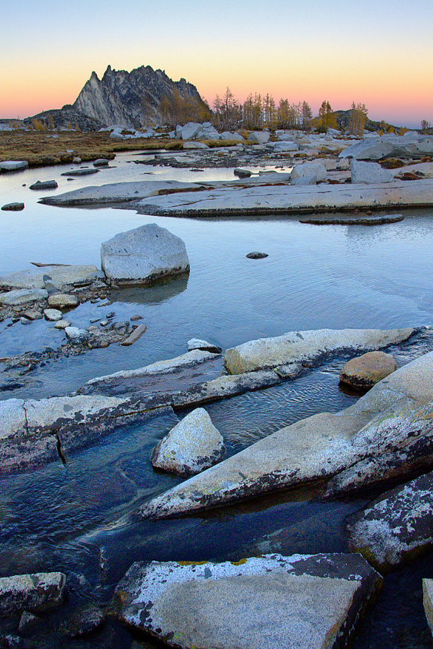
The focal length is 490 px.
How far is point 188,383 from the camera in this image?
20.7 feet

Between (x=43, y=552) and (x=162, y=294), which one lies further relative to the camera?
(x=162, y=294)

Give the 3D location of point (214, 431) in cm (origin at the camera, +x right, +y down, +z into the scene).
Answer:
(-2, 112, 512)

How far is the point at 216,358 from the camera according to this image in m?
7.15

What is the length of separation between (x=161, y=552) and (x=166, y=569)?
0.36 m

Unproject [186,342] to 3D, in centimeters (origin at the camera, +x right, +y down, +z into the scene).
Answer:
(-49, 30, 809)

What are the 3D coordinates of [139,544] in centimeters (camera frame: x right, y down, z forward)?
(-61, 175, 393)

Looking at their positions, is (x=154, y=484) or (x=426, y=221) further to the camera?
(x=426, y=221)

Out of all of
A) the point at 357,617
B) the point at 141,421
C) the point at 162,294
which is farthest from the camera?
the point at 162,294

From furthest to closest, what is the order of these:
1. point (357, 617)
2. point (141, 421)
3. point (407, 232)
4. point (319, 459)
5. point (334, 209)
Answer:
point (334, 209) > point (407, 232) > point (141, 421) > point (319, 459) > point (357, 617)

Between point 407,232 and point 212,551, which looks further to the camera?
point 407,232

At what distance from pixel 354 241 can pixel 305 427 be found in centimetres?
1067

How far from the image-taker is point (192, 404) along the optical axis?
594cm

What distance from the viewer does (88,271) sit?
11.3 metres

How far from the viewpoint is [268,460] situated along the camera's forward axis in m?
4.53

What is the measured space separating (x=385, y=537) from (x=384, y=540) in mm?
28

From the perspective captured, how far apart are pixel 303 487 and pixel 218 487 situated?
30.6 inches

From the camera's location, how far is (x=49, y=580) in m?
3.45

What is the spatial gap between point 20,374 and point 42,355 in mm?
613

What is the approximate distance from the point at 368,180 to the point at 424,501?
19.3m

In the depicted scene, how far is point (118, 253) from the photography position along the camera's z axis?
37.0ft

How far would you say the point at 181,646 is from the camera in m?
2.95

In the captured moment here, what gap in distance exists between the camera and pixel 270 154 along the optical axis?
4523 centimetres
